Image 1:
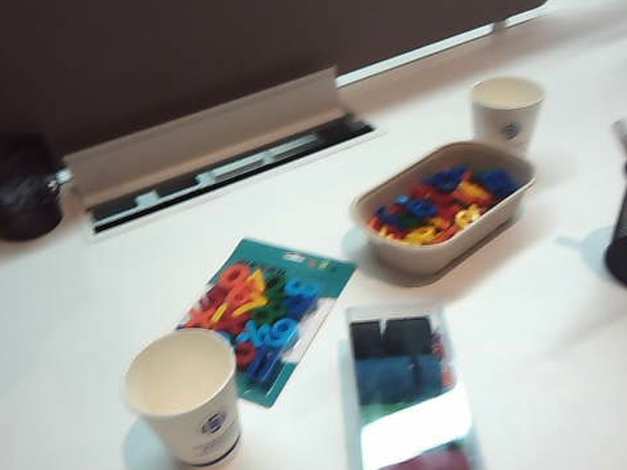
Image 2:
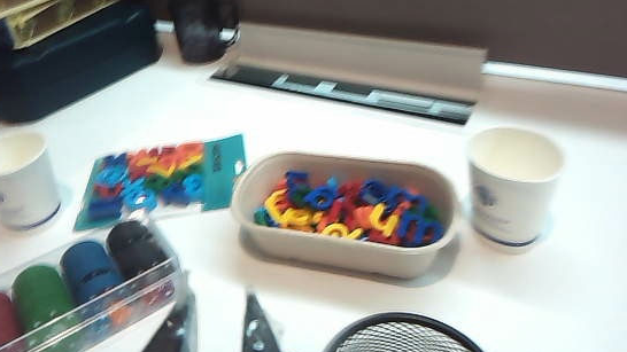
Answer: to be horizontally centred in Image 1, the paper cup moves right.
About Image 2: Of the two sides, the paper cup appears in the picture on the right.
